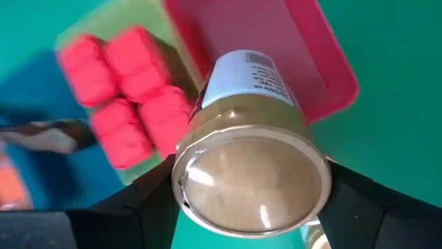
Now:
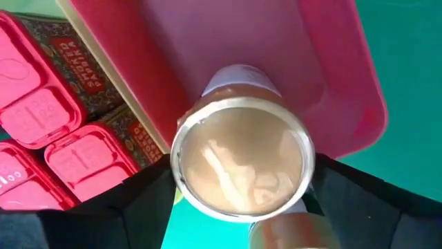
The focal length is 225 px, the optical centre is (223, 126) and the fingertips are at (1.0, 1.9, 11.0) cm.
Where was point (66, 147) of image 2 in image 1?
[152, 100]
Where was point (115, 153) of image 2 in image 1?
[181, 106]
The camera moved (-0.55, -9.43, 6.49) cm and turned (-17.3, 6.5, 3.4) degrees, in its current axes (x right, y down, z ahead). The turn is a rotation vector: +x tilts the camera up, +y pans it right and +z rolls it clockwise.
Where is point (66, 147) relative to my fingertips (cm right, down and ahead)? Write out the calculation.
In image 1: (152, 100)
Lens distortion: small
Corrected for the turn = (152, 100) rotated by (17.3, -6.5, -3.4) degrees = (111, 29)
Disparity in y = 29 - 147 = -118 px
Pixels from centre = 29 - 126 = -97 px
Depth = (focal length × move down - pixels from centre × move ahead) / disparity = (225 × (-9.43) - (-97) × 6.49) / (-118) = (-2121.75 - (-629.53)) / (-118) = -1492.22 / (-118) = 12.6 cm
Right of the camera = (x - centre x) × depth / focal length = (66 - 223) × 12.6 / 225 = -8.8 cm
Down from the camera = (y - centre y) × depth / focal length = (147 - 126) × 12.6 / 225 = 1.2 cm
From the fingertips = (right, down, depth) - fingertips = (-8.8, 1.2, 12.6) - (1.0, 1.9, 11.0) = (-9.8, -0.7, 1.6) cm
Would the fingertips close on that exact spot? no
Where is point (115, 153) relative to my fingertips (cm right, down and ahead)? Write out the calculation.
In image 1: (181, 106)
Lens distortion: small
Corrected for the turn = (181, 106) rotated by (17.3, -6.5, -3.4) degrees = (146, 35)
Disparity in y = 35 - 153 = -118 px
Pixels from centre = 35 - 126 = -91 px
Depth = (focal length × move down - pixels from centre × move ahead) / disparity = (225 × (-9.43) - (-91) × 6.49) / (-118) = (-2121.75 - (-590.59)) / (-118) = -1531.16 / (-118) = 13.0 cm
Right of the camera = (x - centre x) × depth / focal length = (115 - 223) × 13.0 / 225 = -6.2 cm
Down from the camera = (y - centre y) × depth / focal length = (153 - 126) × 13.0 / 225 = 1.6 cm
From the fingertips = (right, down, depth) - fingertips = (-6.2, 1.6, 13.0) - (1.0, 1.9, 11.0) = (-7.2, -0.3, 2.0) cm
Would the fingertips close on that exact spot? no
